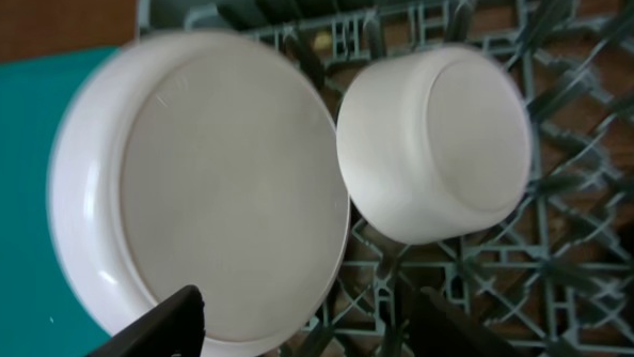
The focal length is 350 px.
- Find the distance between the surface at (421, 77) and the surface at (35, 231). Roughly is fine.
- approx. 44 centimetres
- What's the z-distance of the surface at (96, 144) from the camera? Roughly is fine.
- approx. 13 centimetres
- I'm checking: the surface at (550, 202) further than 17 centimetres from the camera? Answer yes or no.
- yes
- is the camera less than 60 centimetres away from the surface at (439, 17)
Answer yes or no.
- yes
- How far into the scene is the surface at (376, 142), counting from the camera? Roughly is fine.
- approx. 18 centimetres
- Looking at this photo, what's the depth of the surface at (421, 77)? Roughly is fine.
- approx. 17 centimetres
